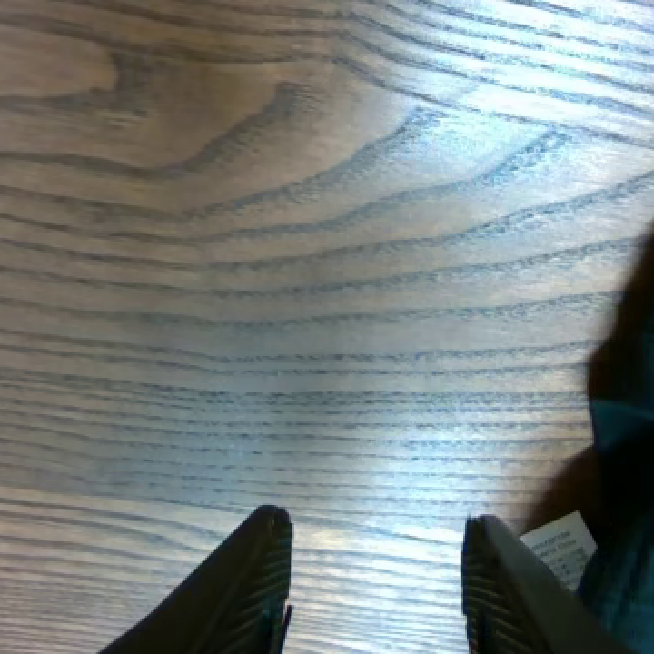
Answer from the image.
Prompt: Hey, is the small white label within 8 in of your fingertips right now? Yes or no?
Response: Yes

